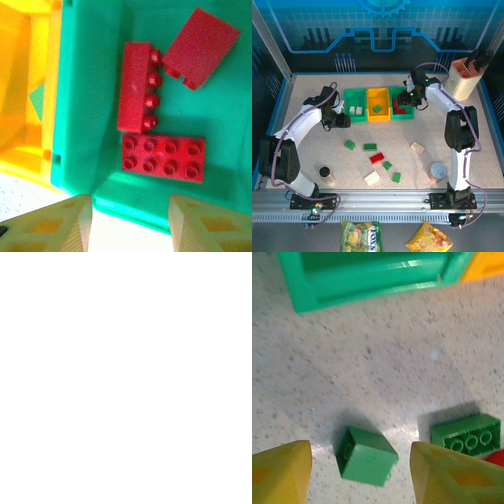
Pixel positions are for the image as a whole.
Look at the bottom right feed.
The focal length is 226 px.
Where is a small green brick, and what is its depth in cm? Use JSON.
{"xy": [366, 456], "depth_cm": 17.5}
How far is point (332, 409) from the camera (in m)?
0.195
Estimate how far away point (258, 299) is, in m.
0.166
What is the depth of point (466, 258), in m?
0.147
